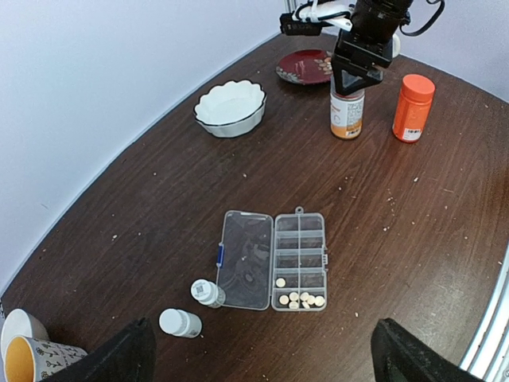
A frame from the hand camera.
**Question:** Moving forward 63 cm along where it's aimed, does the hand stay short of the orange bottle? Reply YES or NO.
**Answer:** NO.

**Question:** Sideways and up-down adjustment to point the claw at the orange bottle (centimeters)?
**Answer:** 22.3 cm to the right / 10.0 cm up.

